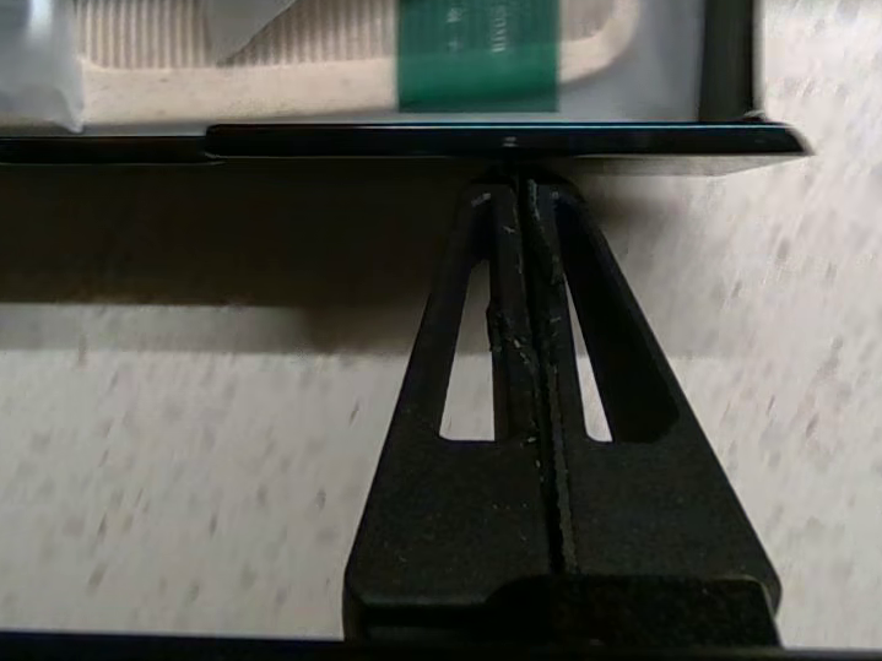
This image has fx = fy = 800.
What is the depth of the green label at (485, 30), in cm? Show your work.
Physical span: about 3.1 cm
Endpoints: (398, 30), (559, 30)
Apparent span = 559 - 398 = 161 px
Distance = focal length * physical span / apparent span = 800 * 3.1 / 161 = 15.4 cm
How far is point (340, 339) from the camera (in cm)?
16.7
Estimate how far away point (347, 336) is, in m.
0.167
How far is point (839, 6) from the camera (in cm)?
16.5
